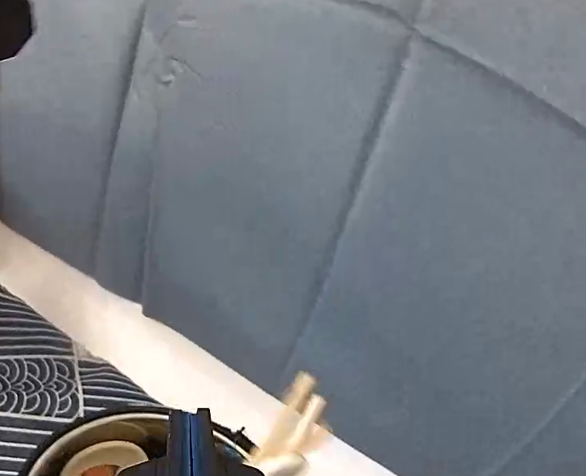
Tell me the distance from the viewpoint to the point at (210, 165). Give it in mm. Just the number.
366
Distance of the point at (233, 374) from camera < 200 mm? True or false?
false
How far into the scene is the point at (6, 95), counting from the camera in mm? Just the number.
434
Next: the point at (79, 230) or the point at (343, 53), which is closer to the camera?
point at (343, 53)
